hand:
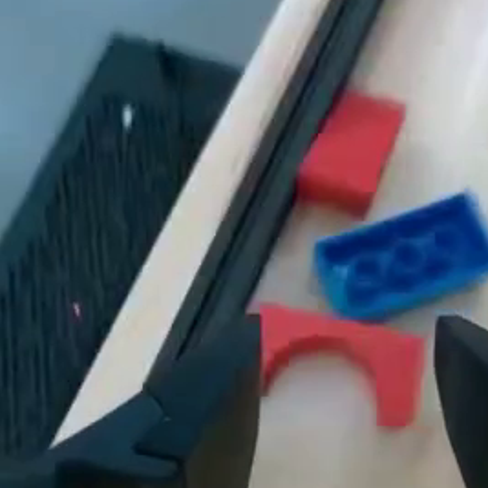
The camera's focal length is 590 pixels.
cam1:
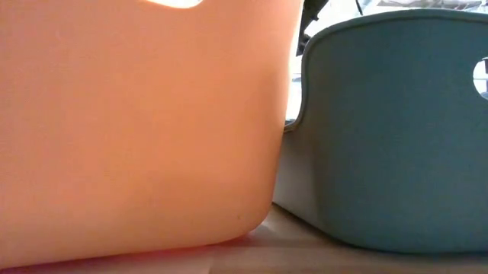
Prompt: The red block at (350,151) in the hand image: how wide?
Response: I'd estimate 3.0 centimetres.

